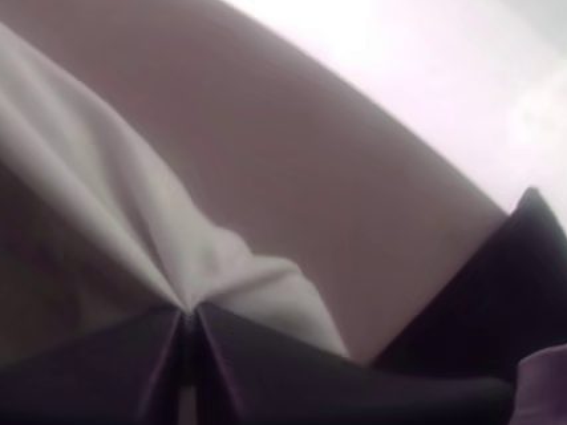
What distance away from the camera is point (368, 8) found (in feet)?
0.90

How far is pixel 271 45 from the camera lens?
241 millimetres

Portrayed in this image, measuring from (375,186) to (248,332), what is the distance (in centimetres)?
16.2

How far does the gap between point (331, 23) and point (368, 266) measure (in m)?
0.15

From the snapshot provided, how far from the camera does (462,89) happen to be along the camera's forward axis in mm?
272

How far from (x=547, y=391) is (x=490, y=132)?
0.590 ft

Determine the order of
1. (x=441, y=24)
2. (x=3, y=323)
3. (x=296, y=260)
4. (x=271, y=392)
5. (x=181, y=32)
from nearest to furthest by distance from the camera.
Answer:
(x=271, y=392)
(x=3, y=323)
(x=296, y=260)
(x=181, y=32)
(x=441, y=24)

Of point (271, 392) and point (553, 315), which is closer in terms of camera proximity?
point (271, 392)

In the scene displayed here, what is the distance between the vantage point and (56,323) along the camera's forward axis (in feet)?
0.54

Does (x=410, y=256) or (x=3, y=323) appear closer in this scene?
(x=3, y=323)

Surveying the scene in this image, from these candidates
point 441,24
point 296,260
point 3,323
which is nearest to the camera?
point 3,323

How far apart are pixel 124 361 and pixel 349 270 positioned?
0.16 meters

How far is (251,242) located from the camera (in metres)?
0.20

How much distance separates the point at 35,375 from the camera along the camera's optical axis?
0.05 meters

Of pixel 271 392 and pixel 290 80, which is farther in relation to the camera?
pixel 290 80

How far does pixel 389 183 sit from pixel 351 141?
2.9cm

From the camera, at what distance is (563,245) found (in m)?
0.24

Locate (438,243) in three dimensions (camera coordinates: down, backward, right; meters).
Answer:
(0.016, -0.227, 0.081)

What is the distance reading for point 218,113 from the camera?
0.720ft

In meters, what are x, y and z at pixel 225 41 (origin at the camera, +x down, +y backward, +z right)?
(-0.093, -0.234, -0.029)

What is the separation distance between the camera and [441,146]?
24.9cm

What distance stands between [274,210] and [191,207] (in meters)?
0.04

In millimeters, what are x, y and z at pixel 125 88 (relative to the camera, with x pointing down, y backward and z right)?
(-62, -212, -78)
